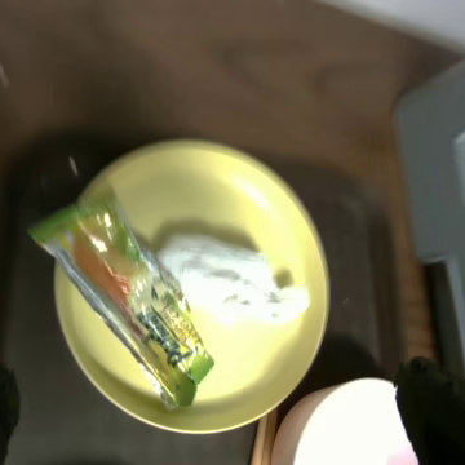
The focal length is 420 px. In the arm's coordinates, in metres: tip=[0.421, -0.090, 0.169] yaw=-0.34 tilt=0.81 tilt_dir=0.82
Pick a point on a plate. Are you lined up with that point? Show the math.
Plate: pixel (191, 187)
Spot straight below the gripper: (90, 361)
Offset right in the image: about 0.060 m
Offset up in the image: about 0.117 m
Image right, in the arm's axes = (cos(yaw), sin(yaw)) = (cos(-0.34), sin(-0.34)) = (0.943, -0.333)
Image up, in the arm's axes = (-sin(yaw), cos(yaw)) = (0.333, 0.943)
Move = offset right * image right + offset up * image up = 0.060 * (0.943, -0.333) + 0.117 * (0.333, 0.943) = (0.096, 0.090) m
Target = tip + move = (0.421, -0.090) + (0.096, 0.090) = (0.517, 0.000) m
Distance to move = sqrt(0.096^2 + 0.090^2) = 0.132 m
Lined up (within 0.02 m)? 0.132 >= 0.02, so no
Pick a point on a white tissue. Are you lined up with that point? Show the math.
White tissue: pixel (222, 271)
Spot straight below the gripper: (90, 361)
Offset right in the image: about 0.074 m
Offset up in the image: about 0.055 m
Image right, in the arm's axes = (cos(yaw), sin(yaw)) = (cos(-0.34), sin(-0.34)) = (0.943, -0.333)
Image up, in the arm's axes = (-sin(yaw), cos(yaw)) = (0.333, 0.943)
Move = offset right * image right + offset up * image up = 0.074 * (0.943, -0.333) + 0.055 * (0.333, 0.943) = (0.088, 0.027) m
Target = tip + move = (0.421, -0.090) + (0.088, 0.027) = (0.509, -0.063) m
Distance to move = sqrt(0.088^2 + 0.027^2) = 0.092 m
Lined up (within 0.02 m)? 0.092 >= 0.02, so no
